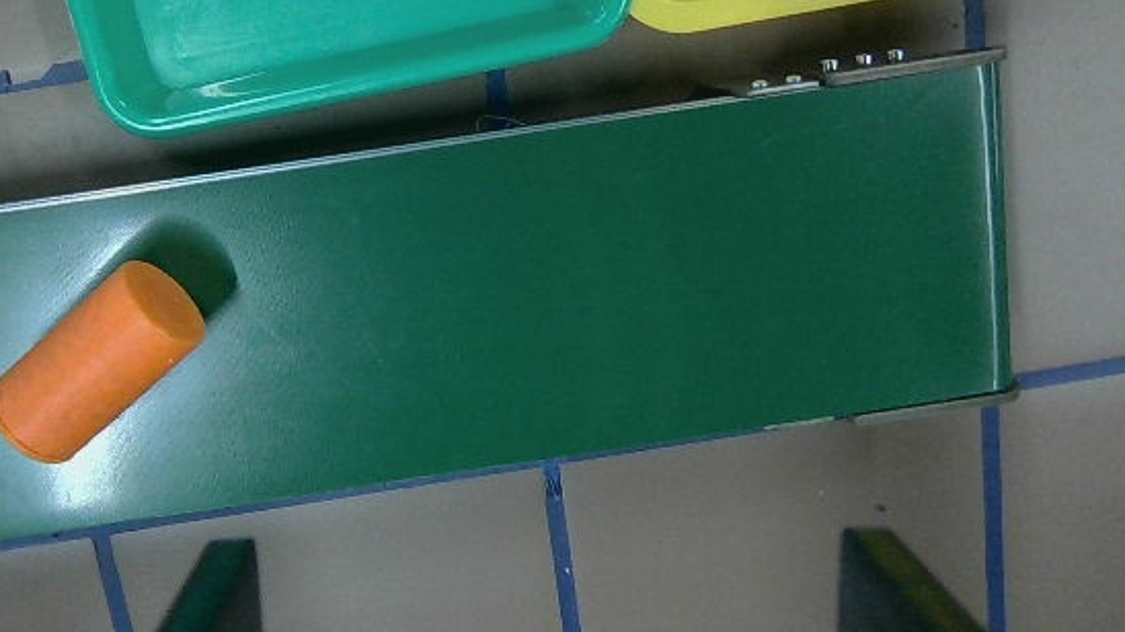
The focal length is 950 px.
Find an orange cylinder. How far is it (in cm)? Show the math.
Position in the image: (136, 325)
Opposite edges: (11, 440), (179, 286)
Span in pixels = sqrt((179 - 11)^2 + (440 - 286)^2) = 228 px
True span: about 9.1 cm
Distance from the camera = focal length * true span / span in pixels = 950 * 9.1 / 228 = 37.9 cm
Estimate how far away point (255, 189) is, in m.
0.404
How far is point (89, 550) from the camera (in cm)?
51.0
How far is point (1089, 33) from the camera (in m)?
0.468
